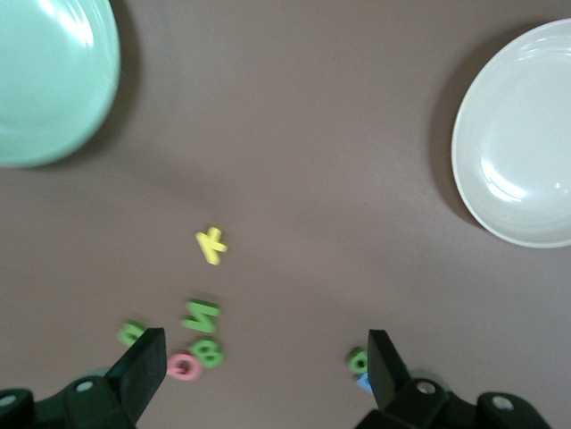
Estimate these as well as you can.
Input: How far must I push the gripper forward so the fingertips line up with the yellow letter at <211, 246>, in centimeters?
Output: 17.5 cm.
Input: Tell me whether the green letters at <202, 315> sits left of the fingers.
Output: Yes.
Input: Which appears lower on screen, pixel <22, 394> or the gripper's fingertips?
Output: Pixel <22, 394>.
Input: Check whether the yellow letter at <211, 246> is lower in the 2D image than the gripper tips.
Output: No.
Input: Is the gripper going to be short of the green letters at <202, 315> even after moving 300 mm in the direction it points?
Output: No.
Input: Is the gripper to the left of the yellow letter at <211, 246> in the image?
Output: No.
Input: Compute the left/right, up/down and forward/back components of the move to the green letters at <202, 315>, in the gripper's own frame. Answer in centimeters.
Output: Left by 7.8 cm; down by 5.3 cm; forward by 18.6 cm.
